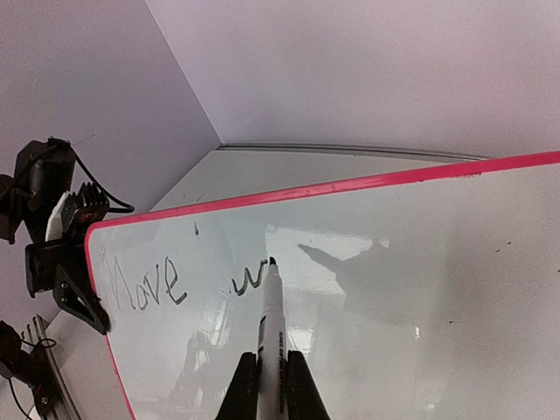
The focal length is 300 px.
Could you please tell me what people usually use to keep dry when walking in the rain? An umbrella or a raincoat.
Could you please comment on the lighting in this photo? The scene is brightly lit, with reflections and a shadow on the glossy board.
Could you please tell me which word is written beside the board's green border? The border is pinkish-red, not green.
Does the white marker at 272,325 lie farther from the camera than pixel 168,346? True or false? false
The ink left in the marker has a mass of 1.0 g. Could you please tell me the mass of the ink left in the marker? 1.0 g
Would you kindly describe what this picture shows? A black gripper holds a white marker against a whiteboard with handwriting on it, while black robotic equipment is visible at the left.
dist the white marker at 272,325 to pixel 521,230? The distance is about 0.120 metres.
